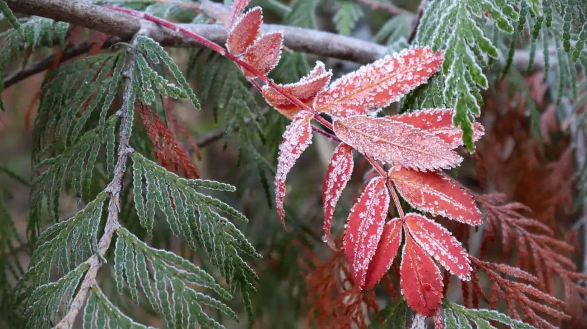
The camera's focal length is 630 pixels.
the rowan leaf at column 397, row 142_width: 1.4 cm
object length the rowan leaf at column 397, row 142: 4.2 cm
